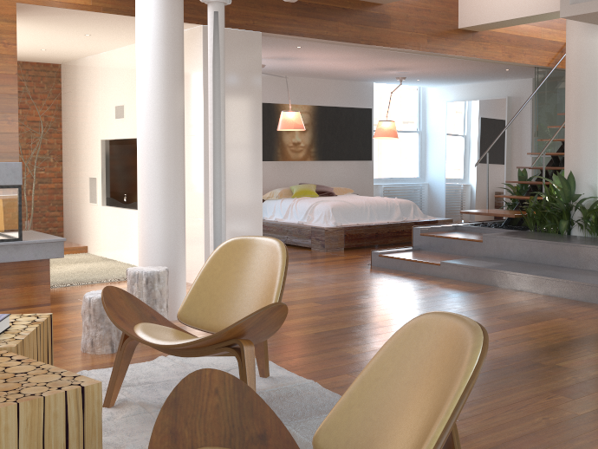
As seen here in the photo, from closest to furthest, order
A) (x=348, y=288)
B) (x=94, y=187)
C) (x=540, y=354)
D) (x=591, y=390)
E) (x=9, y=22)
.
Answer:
1. (x=591, y=390)
2. (x=540, y=354)
3. (x=9, y=22)
4. (x=348, y=288)
5. (x=94, y=187)

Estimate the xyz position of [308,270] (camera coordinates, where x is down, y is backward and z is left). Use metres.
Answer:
(0.46, -7.71, -0.10)

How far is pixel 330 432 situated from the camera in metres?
2.08

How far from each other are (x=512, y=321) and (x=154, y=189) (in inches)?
104

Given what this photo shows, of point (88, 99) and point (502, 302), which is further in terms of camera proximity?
point (88, 99)

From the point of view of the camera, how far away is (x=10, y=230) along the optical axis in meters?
5.85

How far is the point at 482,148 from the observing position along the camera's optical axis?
1226 cm

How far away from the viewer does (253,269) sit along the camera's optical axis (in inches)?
151

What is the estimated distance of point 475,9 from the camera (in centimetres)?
820

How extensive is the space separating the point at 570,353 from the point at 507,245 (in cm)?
296

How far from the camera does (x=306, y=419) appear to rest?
3348 mm

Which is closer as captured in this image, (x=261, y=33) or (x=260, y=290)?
(x=260, y=290)

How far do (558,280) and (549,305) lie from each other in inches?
15.8

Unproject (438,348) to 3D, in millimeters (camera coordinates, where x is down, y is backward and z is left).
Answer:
(310, -1924, -349)

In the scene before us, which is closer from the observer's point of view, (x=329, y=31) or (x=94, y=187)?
(x=329, y=31)

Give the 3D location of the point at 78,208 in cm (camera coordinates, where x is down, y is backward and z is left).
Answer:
(-19, -927, 259)

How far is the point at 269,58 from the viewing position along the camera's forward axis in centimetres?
943

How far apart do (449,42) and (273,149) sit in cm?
376

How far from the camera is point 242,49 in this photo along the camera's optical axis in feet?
22.5

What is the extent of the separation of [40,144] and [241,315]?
6.11 meters

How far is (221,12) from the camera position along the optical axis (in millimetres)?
4846

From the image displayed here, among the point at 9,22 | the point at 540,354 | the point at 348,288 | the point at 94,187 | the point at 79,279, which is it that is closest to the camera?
the point at 540,354

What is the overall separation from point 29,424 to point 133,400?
1.64 meters
